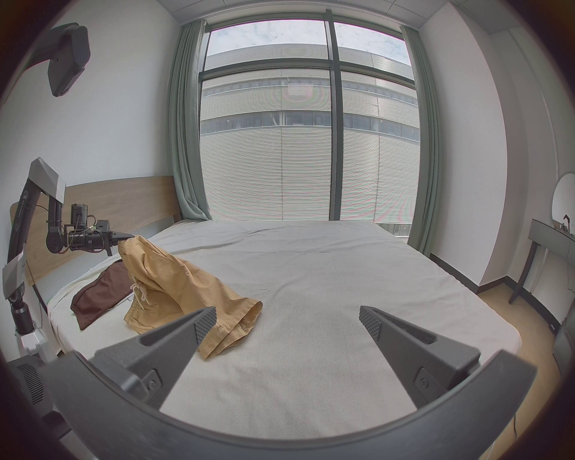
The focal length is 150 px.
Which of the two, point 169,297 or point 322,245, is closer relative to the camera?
point 169,297

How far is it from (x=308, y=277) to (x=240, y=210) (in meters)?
1.16

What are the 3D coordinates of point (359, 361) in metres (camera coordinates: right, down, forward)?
(0.159, 0.286, 0.257)

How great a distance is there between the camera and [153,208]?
3.583ft

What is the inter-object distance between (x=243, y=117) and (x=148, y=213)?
123.4 cm

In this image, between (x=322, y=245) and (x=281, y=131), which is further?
(x=281, y=131)

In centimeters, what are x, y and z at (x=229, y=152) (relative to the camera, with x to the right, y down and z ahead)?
(-56.2, -75.9, 136.4)

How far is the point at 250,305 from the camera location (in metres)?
0.40

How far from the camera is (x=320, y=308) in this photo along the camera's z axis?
43.0 centimetres

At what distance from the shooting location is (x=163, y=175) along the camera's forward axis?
4.027 ft

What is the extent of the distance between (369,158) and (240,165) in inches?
48.89

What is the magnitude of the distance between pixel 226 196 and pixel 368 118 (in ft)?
5.23

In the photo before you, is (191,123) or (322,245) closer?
(322,245)

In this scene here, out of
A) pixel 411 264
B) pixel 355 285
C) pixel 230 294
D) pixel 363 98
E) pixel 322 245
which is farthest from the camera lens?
pixel 363 98

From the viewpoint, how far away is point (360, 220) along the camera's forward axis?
4.739 feet

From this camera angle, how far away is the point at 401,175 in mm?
1304

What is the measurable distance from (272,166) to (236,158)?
0.37 m

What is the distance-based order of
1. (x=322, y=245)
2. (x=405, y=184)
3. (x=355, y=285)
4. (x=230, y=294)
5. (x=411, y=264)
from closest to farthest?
(x=230, y=294) → (x=355, y=285) → (x=411, y=264) → (x=322, y=245) → (x=405, y=184)

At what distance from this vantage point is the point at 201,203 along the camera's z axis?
1.42 meters

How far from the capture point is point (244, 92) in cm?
120.2

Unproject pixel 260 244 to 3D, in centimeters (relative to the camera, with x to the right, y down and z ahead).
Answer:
(-15.8, 8.3, 90.4)

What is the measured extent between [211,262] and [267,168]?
105.7 centimetres

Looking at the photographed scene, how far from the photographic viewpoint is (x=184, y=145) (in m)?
1.21
